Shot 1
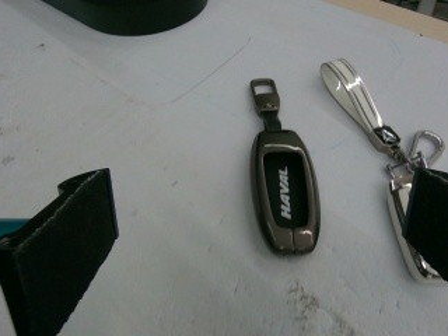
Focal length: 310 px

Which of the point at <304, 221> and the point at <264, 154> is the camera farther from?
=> point at <264, 154>
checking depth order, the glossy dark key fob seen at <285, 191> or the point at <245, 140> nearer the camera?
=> glossy dark key fob seen at <285, 191>
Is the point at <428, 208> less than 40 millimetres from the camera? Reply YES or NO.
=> NO.
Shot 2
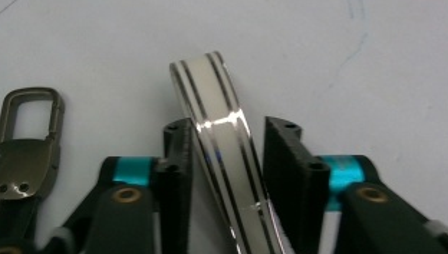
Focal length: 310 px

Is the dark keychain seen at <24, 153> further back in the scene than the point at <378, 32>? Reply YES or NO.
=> NO.
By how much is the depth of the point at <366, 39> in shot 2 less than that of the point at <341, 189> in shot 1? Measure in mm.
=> 61
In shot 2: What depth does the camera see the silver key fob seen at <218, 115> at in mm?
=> 97
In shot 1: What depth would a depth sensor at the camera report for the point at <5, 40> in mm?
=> 314
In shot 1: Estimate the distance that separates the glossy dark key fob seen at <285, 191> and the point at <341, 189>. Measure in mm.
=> 45
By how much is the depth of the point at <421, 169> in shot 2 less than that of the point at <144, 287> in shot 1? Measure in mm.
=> 48
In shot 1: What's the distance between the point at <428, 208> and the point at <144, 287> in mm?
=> 143
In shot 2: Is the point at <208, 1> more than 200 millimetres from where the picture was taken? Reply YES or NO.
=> NO.
